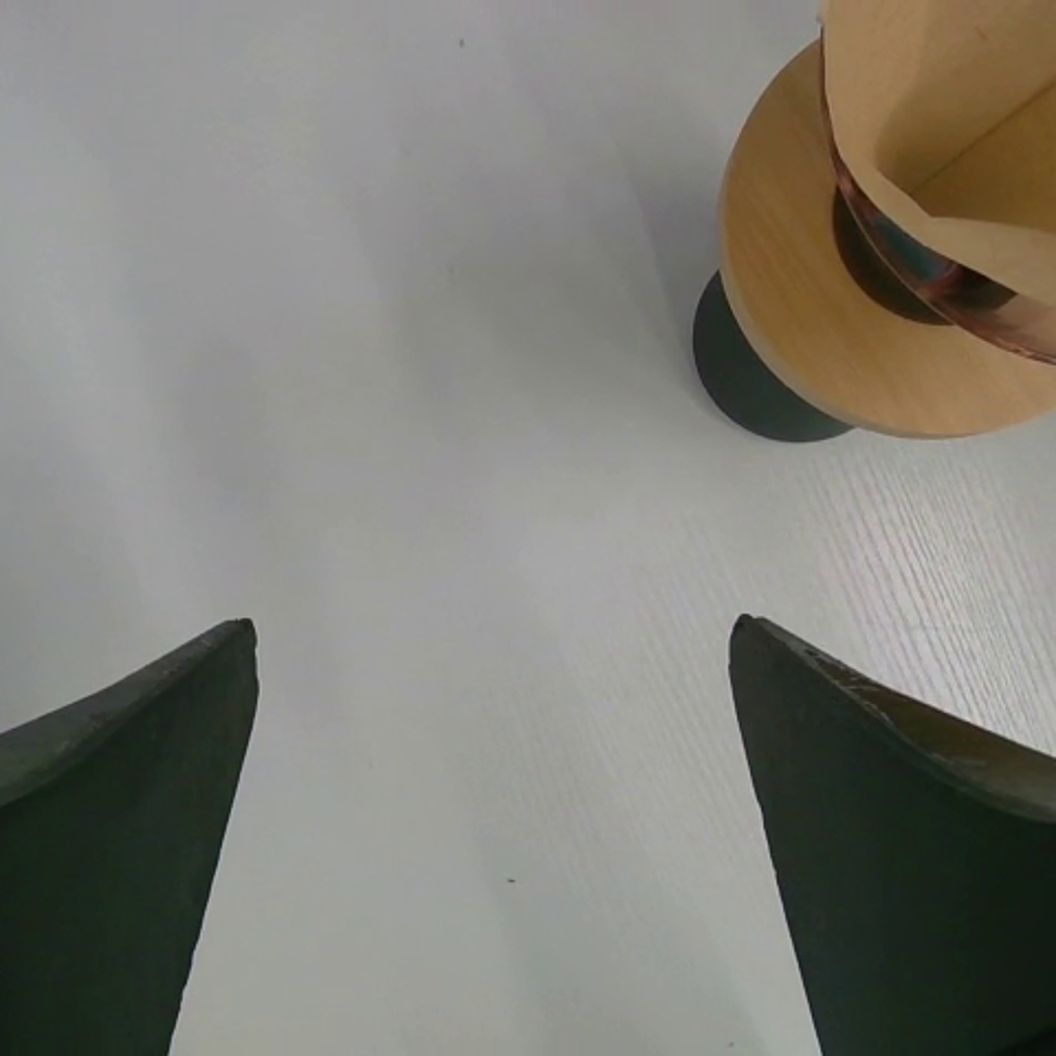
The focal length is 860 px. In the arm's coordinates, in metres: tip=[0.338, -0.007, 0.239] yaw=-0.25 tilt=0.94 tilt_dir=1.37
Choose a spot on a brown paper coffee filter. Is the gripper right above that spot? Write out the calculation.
Brown paper coffee filter: pixel (1019, 130)
Going straight down, the gripper lands at: (532, 606)
Error right in the picture: about 0.129 m
Error up in the picture: about 0.123 m
Picture right, in the arm's axes = (cos(yaw), sin(yaw)) = (cos(-0.25), sin(-0.25)) = (0.969, -0.247)
Picture up, in the arm's axes = (-sin(yaw), cos(yaw)) = (0.247, 0.969)
Move = error right * picture right + error up * picture up = 0.129 * (0.969, -0.247) + 0.123 * (0.247, 0.969) = (0.155, 0.087) m
New position = tip + move = (0.338, -0.007) + (0.155, 0.087) = (0.493, 0.080) m
Distance to move = sqrt(0.155^2 + 0.087^2) = 0.178 m
Lined up (within 0.02 m)? 0.178 >= 0.02, so no
